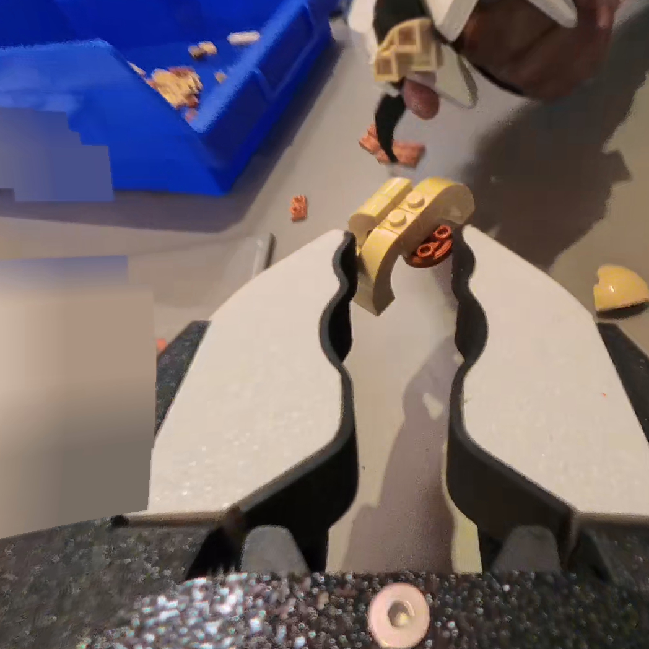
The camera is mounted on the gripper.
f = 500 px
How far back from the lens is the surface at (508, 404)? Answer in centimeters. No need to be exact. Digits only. 7
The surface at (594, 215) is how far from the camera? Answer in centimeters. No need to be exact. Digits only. 21
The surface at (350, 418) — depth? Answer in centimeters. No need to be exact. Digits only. 8
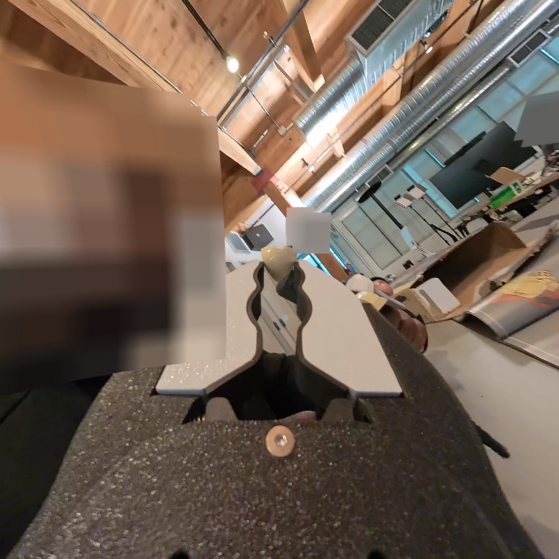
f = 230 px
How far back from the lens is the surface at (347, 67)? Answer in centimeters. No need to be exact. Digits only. 237
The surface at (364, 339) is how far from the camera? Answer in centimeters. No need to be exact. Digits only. 8
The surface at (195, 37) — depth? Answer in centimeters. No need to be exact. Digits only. 204
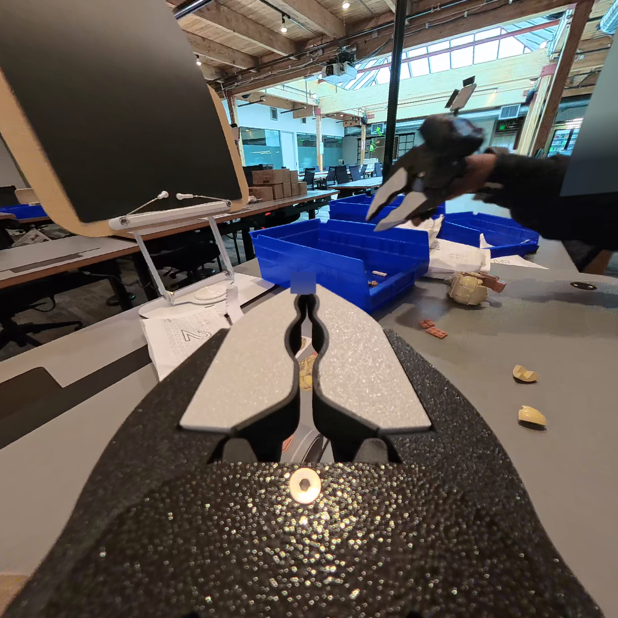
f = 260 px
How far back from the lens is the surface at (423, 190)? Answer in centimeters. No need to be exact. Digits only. 39
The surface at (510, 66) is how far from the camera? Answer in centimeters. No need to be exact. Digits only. 491
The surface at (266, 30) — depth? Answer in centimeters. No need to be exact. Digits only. 499
